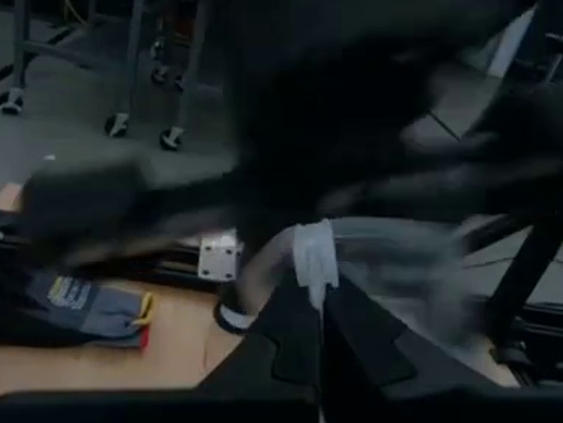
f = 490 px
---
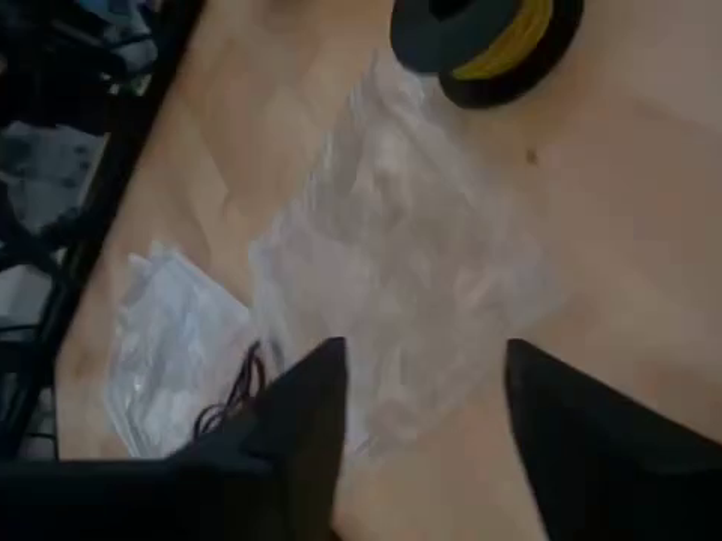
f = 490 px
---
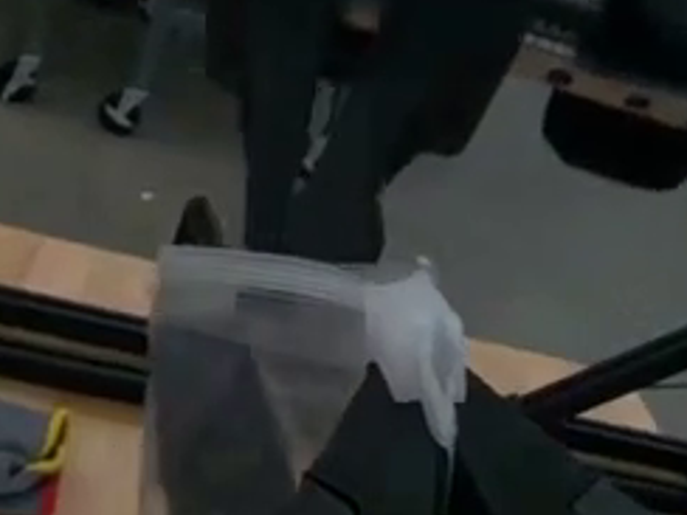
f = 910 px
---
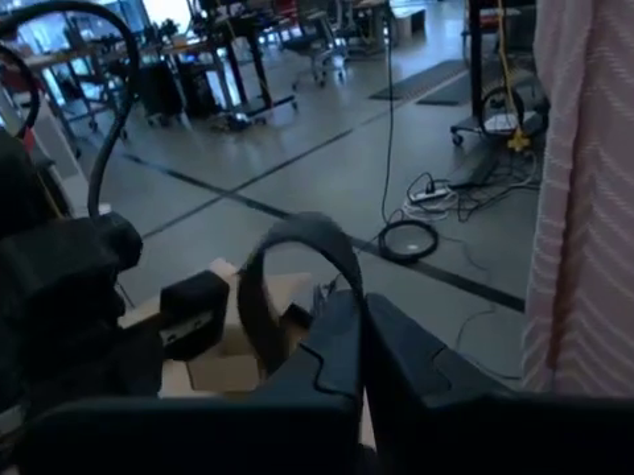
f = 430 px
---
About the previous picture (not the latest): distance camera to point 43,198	228.9 centimeters
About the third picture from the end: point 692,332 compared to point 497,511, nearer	point 692,332
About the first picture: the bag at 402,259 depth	13.7 centimeters
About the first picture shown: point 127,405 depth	3.5 centimeters
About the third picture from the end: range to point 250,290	31.1 centimeters
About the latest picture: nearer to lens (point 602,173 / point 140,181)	point 602,173
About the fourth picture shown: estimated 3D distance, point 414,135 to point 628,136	259.4 centimeters
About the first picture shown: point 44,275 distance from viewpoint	56.1 centimeters
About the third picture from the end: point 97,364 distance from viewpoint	51.5 centimeters
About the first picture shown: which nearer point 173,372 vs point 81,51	point 173,372
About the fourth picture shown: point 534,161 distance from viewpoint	246.5 centimeters
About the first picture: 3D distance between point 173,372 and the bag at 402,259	43.9 centimeters
